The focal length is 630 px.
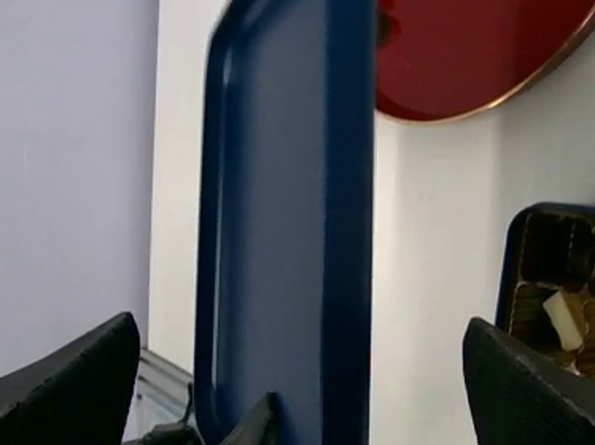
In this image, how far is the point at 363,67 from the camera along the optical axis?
0.498 ft

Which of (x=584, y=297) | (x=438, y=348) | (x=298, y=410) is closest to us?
(x=298, y=410)

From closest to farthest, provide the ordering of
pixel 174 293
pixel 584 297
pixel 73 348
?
1. pixel 73 348
2. pixel 584 297
3. pixel 174 293

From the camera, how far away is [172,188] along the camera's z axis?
0.861 meters

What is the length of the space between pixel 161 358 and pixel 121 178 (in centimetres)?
26.7

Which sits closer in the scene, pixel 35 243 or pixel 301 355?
pixel 301 355

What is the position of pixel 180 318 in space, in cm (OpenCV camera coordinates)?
(-15.7, 13.0, 83.5)

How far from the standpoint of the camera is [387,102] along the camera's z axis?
51.1cm

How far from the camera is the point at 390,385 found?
518 mm

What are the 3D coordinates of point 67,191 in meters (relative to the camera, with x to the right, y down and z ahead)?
(-0.319, -0.042, 0.874)

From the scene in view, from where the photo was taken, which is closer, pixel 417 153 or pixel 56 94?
pixel 417 153

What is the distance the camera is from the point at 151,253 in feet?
3.005

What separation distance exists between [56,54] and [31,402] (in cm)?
85.2

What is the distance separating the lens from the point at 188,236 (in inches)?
32.26

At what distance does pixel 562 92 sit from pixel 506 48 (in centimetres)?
5.4

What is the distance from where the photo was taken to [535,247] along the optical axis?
1.196ft

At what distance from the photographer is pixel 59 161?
0.865 metres

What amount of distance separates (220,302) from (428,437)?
247 millimetres

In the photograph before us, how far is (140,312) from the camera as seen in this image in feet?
3.115

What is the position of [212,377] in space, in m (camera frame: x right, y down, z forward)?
(-0.046, 0.083, 0.332)

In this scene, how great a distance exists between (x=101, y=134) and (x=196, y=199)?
7.87 inches

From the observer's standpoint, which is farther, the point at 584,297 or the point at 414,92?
the point at 414,92

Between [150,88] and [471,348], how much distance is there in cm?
86.5
